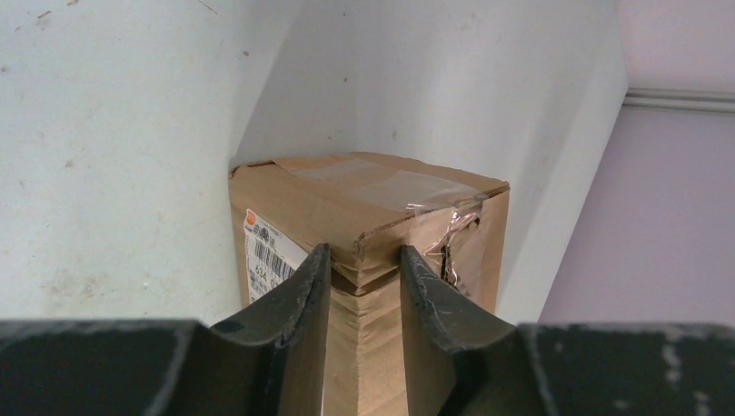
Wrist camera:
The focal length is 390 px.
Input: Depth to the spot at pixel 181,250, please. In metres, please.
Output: 0.207 metres from the camera.
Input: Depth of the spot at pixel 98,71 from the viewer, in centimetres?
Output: Somewhere near 16.2 centimetres.
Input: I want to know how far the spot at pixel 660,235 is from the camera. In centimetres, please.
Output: The depth is 67.9 centimetres.
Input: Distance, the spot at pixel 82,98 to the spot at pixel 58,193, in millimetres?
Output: Around 41 millimetres, point to point.
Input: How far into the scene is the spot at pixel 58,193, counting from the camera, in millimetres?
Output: 164 millimetres, roughly.
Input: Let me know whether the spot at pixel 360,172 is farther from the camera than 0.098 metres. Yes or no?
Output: yes
